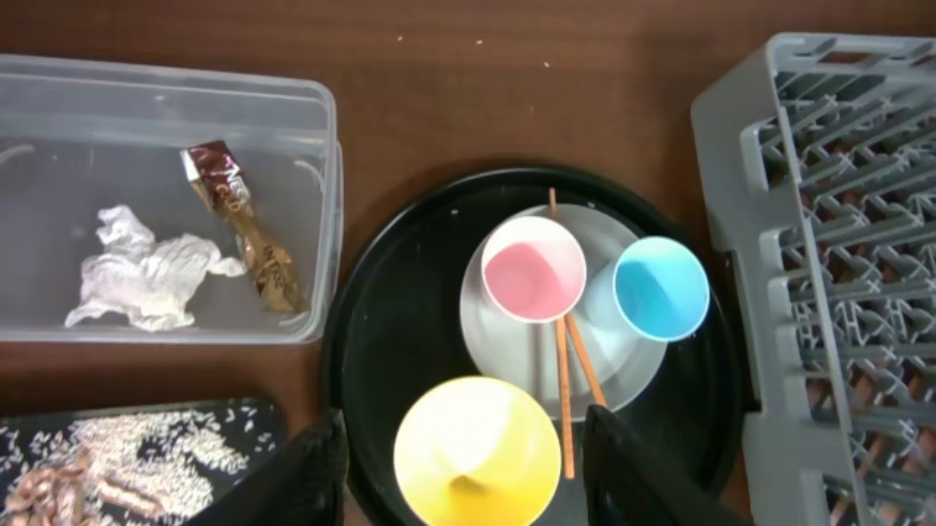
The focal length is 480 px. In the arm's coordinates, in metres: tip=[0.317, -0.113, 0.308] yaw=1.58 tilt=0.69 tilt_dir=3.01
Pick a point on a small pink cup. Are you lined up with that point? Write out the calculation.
Small pink cup: at (531, 256)
Going straight down, the gripper lands at: (422, 388)
Gap right in the image: about 0.078 m
Gap up in the image: about 0.100 m
Image right, in the arm's axes = (cos(yaw), sin(yaw)) = (cos(1.58), sin(1.58)) = (-0.009, 1.000)
Image up, in the arm's axes = (-sin(yaw), cos(yaw)) = (-1.000, -0.009)
Move = gap right * image right + gap up * image up = 0.078 * (-0.009, 1.000) + 0.100 * (-1.000, -0.009) = (-0.101, 0.077) m
New position = tip + move = (0.317, -0.113) + (-0.101, 0.077) = (0.216, -0.036) m
Length of the move = sqrt((-0.101)^2 + 0.077^2) = 0.127 m
Lined up (within 0.02 m)? 0.127 >= 0.02, so no
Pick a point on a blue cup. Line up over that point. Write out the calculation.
Blue cup: at (648, 290)
Going straight down, the gripper lands at: (422, 388)
Gap right in the image: about 0.186 m
Gap up in the image: about 0.082 m
Image right, in the arm's axes = (cos(yaw), sin(yaw)) = (cos(1.58), sin(1.58)) = (-0.009, 1.000)
Image up, in the arm's axes = (-sin(yaw), cos(yaw)) = (-1.000, -0.009)
Move = gap right * image right + gap up * image up = 0.186 * (-0.009, 1.000) + 0.082 * (-1.000, -0.009) = (-0.084, 0.185) m
New position = tip + move = (0.317, -0.113) + (-0.084, 0.185) = (0.233, 0.072) m
Length of the move = sqrt((-0.084)^2 + 0.185^2) = 0.203 m
Lined up before moving (within 0.02 m)? 0.203 >= 0.02, so no
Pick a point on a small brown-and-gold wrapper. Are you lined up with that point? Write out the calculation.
Small brown-and-gold wrapper: at (212, 168)
Going straight down, the gripper lands at: (422, 388)
Gap right in the image: about -0.173 m
Gap up in the image: about 0.170 m
Image right, in the arm's axes = (cos(yaw), sin(yaw)) = (cos(1.58), sin(1.58)) = (-0.009, 1.000)
Image up, in the arm's axes = (-sin(yaw), cos(yaw)) = (-1.000, -0.009)
Move = gap right * image right + gap up * image up = -0.173 * (-0.009, 1.000) + 0.170 * (-1.000, -0.009) = (-0.168, -0.175) m
New position = tip + move = (0.317, -0.113) + (-0.168, -0.175) = (0.149, -0.288) m
Length of the move = sqrt((-0.168)^2 + (-0.175)^2) = 0.243 m
Lined up (within 0.02 m)? 0.243 >= 0.02, so no
